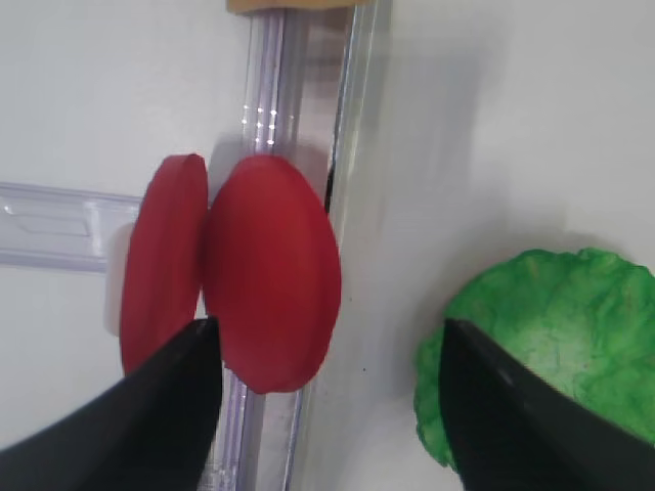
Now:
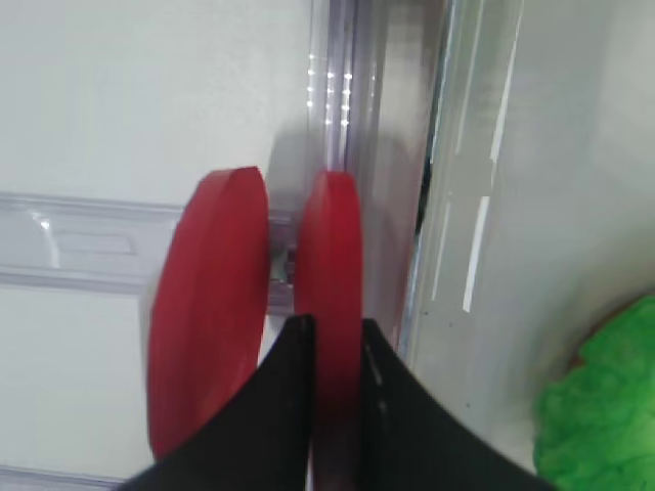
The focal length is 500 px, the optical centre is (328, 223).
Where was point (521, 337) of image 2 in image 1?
[404, 309]
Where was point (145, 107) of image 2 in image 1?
[110, 114]
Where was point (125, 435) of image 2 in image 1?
[65, 405]
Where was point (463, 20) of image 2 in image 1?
[357, 66]
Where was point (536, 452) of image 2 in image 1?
[416, 399]
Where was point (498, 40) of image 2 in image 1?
[382, 81]
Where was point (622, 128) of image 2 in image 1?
[469, 149]
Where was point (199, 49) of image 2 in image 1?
[157, 71]
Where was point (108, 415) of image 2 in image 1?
[51, 386]
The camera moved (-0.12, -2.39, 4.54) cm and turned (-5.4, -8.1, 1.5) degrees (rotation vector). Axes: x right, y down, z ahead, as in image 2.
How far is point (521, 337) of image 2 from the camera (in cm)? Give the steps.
Match in image 1: (404, 309)
Lens distortion: small
Corrected for the turn = (404, 309) rotated by (5.4, 8.1, -1.5) degrees = (479, 260)
Disparity in y = 260 − 337 = -77 px
Pixels from centre = 260 − 223 = 37 px
Depth = (focal length × move down − pixels from centre × move ahead) / disparity = (500 × (-2.39) − 37 × 4.54) / (-77) = (-1195 − 167.98) / (-77) = -1362.98 / (-77) = 17.7 cm
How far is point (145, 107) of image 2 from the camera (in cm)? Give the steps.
Match in image 1: (110, 114)
Lens distortion: small
Corrected for the turn = (110, 114) rotated by (5.4, 8.1, -1.5) degrees = (182, 75)
Disparity in x = 182 − 145 = 37 px
Pixels from centre = 182 − 328 = -146 px
Depth = (focal length × move right − pixels from centre × move ahead) / disparity = (500 × (-0.12) − (-146) × 4.54) / 37 = (-60 − (-662.84)) / 37 = 602.84 / 37 = 16.3 cm
